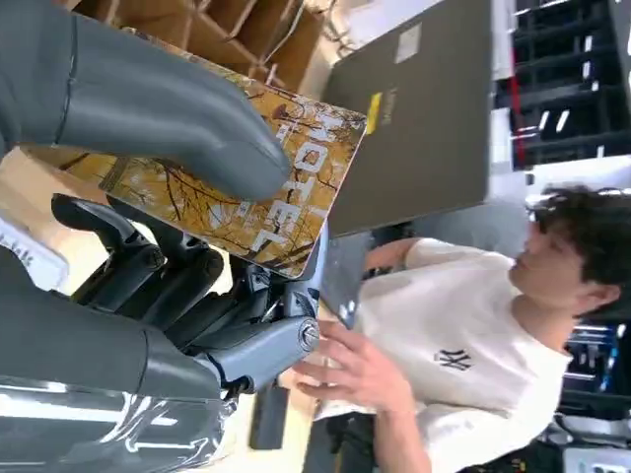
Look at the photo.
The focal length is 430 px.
Roughly how much farther back than pixel 18,159 is pixel 393,101?
0.260 m
How far into the scene is pixel 393,172, counting from the camera?
0.460 m
What depth would a depth sensor at the camera report for pixel 486,73?
0.446 m
Compute the depth of pixel 402,60 in camera coordinates.
0.569 m
Pixel 393,69 closer than 0.2 m to the lens?
no
What's the camera depth reading for pixel 474,44?
0.485 m
